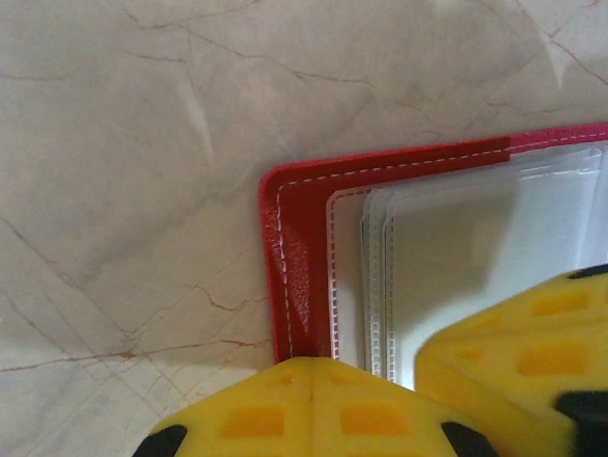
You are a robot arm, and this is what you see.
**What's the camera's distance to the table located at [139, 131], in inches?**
Approximately 2.7 in.

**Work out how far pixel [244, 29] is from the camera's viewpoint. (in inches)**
About 2.7 in.

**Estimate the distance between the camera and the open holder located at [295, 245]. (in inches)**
Its depth is about 3.4 in.

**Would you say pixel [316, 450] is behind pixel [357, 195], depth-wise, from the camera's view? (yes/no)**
No.

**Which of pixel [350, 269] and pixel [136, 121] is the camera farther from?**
That would be pixel [350, 269].

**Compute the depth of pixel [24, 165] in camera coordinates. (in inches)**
I'd estimate 2.5 in.

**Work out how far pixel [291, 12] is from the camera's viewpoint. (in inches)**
It's roughly 2.8 in from the lens.

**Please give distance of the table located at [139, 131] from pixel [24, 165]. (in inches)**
Around 0.7 in, point to point.

